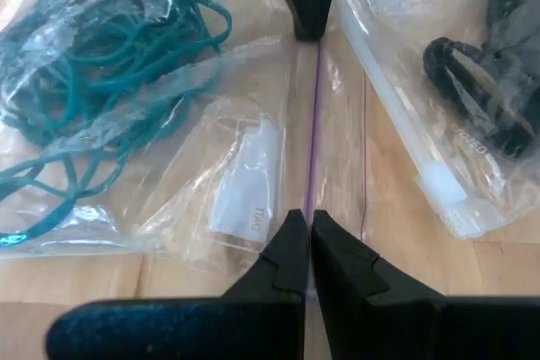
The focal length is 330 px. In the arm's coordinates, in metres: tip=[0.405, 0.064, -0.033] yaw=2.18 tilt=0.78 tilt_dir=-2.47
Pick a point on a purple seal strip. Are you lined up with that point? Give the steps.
Purple seal strip: pixel (314, 131)
Where the gripper would land if lowered straight down: (311, 234)
Gap right in the image ≈ 0.002 m
Gap up in the image ≈ 0.038 m
Image right, in the arm's axes = (cos(yaw), sin(yaw)) = (cos(2.18), sin(2.18)) = (-0.572, 0.820)
Image up, in the arm's axes = (-sin(yaw), cos(yaw)) = (-0.820, -0.572)
Move = gap right × image right + gap up × image up = 0.002 × (-0.572, 0.820) + 0.038 × (-0.820, -0.572) = (-0.032, -0.020) m
Target = tip + move = (0.405, 0.064) + (-0.032, -0.020) = (0.373, 0.044) m
Distance to move = √((-0.032)² + (-0.020)²) = 0.038 m
Lined up (within 0.02 m)? 0.038 ≥ 0.02, so no
